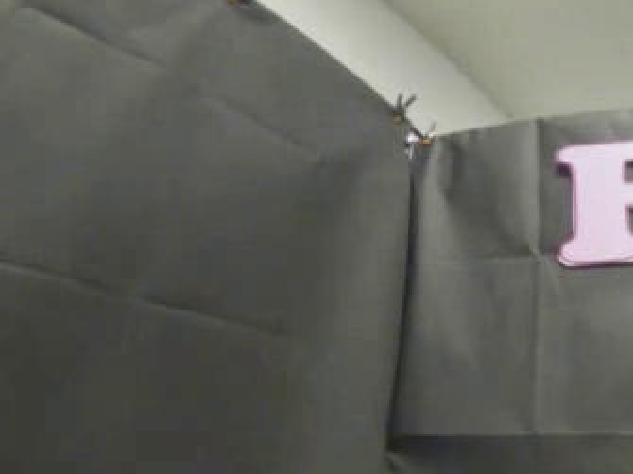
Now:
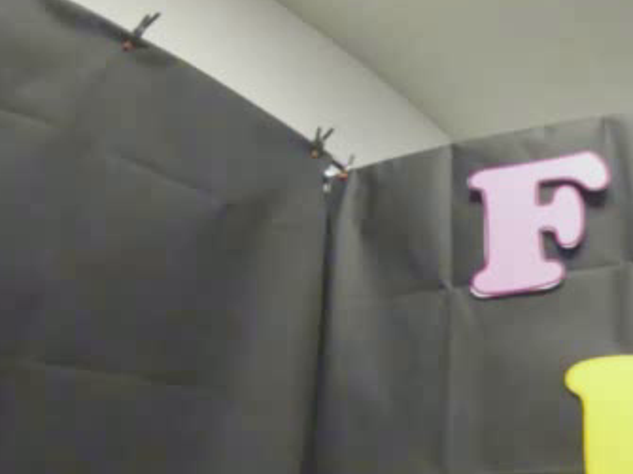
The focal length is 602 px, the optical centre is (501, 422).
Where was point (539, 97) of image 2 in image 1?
[611, 82]
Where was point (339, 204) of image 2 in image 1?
[422, 169]
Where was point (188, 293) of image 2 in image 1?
[287, 244]
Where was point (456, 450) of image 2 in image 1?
[544, 409]
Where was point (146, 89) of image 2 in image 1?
[249, 43]
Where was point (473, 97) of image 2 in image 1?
[544, 78]
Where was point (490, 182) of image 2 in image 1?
[578, 157]
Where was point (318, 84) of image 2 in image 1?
[392, 55]
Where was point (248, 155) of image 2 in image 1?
[339, 115]
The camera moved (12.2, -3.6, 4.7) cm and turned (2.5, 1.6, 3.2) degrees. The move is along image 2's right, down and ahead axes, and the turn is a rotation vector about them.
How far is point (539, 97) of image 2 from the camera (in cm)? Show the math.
Match in image 1: (611, 82)
Lens distortion: too large to triangulate
Depth by eye ~ 259.3 cm
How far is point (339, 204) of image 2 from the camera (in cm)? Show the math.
Match in image 1: (422, 169)
Lens distortion: too large to triangulate
Depth by eye ~ 132.0 cm
